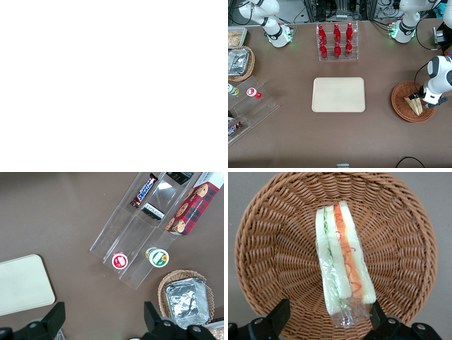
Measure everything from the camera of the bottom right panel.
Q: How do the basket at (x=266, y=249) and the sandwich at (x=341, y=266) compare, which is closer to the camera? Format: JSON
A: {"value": "sandwich"}
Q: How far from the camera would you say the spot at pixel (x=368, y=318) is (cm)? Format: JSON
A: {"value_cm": 25.3}
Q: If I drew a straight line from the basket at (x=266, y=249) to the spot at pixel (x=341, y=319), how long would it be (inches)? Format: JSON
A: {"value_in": 6.7}
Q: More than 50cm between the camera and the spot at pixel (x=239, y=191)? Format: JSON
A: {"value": false}
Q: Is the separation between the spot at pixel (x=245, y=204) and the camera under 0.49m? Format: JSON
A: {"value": true}
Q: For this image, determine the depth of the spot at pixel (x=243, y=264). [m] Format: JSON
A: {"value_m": 0.202}
